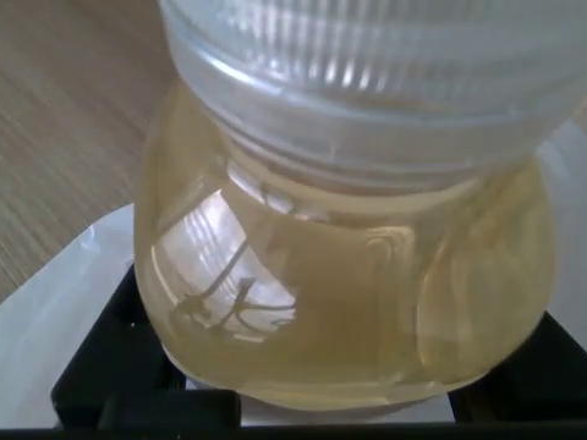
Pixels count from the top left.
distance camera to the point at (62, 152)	21.4 cm
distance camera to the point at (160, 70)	25.6 cm
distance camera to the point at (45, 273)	18.0 cm
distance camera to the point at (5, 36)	25.1 cm
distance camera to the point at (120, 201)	20.4 cm
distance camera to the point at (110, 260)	18.7 cm
